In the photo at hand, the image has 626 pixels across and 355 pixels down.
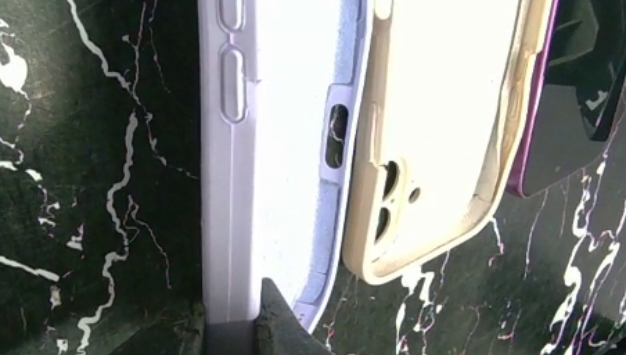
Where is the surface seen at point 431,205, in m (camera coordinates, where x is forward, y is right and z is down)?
(0.221, 0.042, 0.010)

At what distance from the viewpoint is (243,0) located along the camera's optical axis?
93 mm

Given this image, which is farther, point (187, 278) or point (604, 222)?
point (604, 222)

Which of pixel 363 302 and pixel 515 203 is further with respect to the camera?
pixel 515 203

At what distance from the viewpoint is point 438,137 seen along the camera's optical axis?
206mm

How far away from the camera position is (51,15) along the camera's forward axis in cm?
11.2

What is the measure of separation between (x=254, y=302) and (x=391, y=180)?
97 mm

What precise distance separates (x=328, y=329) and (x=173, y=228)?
0.284 ft

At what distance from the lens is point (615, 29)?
0.26 meters

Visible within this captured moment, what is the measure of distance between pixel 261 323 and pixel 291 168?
5.6 cm

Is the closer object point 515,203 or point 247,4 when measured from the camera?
point 247,4

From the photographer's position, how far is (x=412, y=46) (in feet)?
0.59

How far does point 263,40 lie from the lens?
0.10 meters

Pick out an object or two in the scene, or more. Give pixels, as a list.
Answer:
- lilac phone case [285,42]

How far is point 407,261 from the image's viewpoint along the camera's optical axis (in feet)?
0.71

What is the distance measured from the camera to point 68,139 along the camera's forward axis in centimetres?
12.3

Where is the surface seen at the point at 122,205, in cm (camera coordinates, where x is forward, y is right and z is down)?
(13.9, -4.5, 0.7)

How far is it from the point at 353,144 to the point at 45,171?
8.8cm
